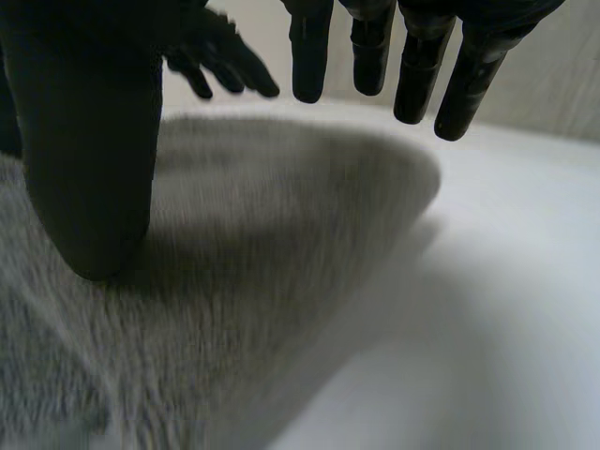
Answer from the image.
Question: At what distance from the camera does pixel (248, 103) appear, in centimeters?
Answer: 82.0 centimeters

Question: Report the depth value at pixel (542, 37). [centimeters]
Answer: 51.8 centimeters

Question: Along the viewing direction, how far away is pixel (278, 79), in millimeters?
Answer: 854 millimeters

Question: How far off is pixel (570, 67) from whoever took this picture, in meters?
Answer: 0.504 meters

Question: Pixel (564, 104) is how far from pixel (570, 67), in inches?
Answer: 1.9 inches

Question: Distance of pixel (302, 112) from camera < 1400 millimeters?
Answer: Yes

